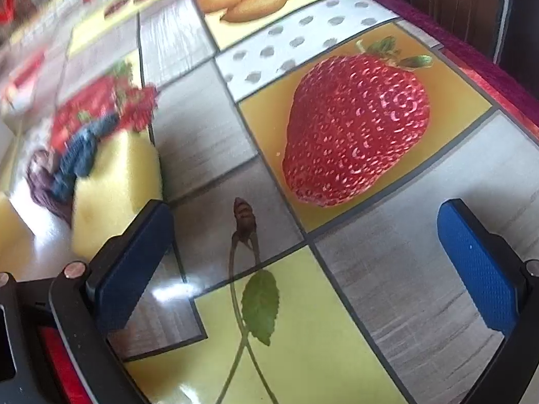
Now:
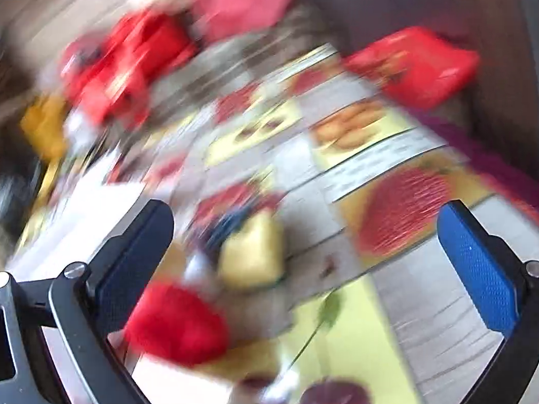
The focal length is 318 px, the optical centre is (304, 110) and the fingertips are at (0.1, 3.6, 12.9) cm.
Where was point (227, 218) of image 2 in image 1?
[85, 133]
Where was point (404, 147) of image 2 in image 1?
[336, 19]
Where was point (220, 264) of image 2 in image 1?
[78, 216]
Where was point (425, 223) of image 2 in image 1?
[397, 155]
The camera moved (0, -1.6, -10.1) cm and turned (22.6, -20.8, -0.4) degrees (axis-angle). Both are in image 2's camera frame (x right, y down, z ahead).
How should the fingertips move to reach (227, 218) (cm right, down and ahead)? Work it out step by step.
In image 1: (85, 133)
Lens distortion: too large to triangulate
Depth ≈ 24.9 cm
Right of the camera ≈ -6.5 cm
Down from the camera ≈ 9.0 cm
From the fingertips = (right, down, depth) − fingertips = (-6.5, 9.0, 24.9) − (0.1, 3.6, 12.9) = (-6.6, 5.4, 12.0) cm
Between the fingers? no
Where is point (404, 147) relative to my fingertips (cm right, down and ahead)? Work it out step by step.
In image 1: (336, 19)
Lens distortion: small
Corrected for the turn = (336, 19) rotated by (-22.6, 20.8, 0.4) degrees = (461, 146)
Shift in x = 461 − 404 = 57 px
Pixels from centre = 461 − 304 = 157 px
Depth = (focal length × move right − pixels from centre × move ahead) ÷ shift = (318 × 0 − 157 × (-10.1)) ÷ 57 = (0 − (-1585.7)) ÷ 57 = 1585.7 ÷ 57 = 27.8 cm
Right of the camera ≈ 9.1 cm
Down from the camera ≈ 3.4 cm
From the fingertips = (right, down, depth) − fingertips = (9.1, 3.4, 27.8) − (0.1, 3.6, 12.9) = (9.0, -0.2, 14.9) cm
Between the fingers? no
